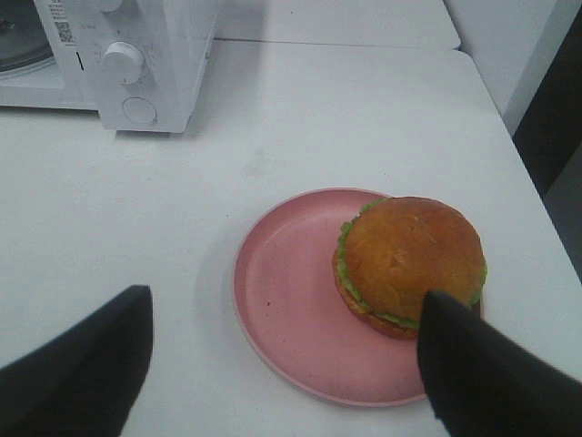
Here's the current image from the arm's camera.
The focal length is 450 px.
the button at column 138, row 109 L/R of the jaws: Left
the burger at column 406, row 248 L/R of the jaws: Right
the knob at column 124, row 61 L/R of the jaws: Left
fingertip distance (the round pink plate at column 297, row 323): 10.2 inches
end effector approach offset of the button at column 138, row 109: 15.8 inches
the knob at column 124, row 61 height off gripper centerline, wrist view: 1.6 inches up
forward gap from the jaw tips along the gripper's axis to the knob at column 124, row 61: 14.2 inches
